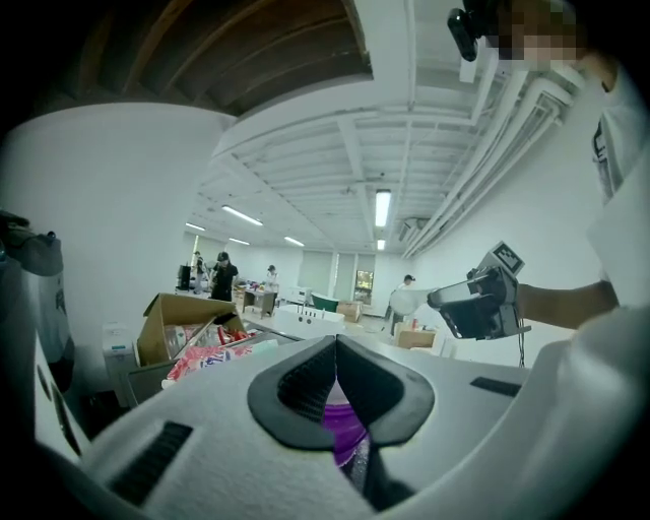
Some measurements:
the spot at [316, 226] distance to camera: 4279 mm
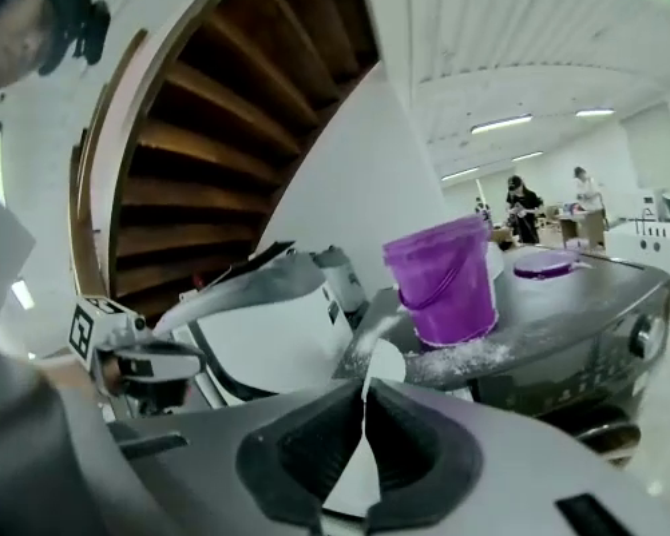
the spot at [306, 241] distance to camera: 1787 mm
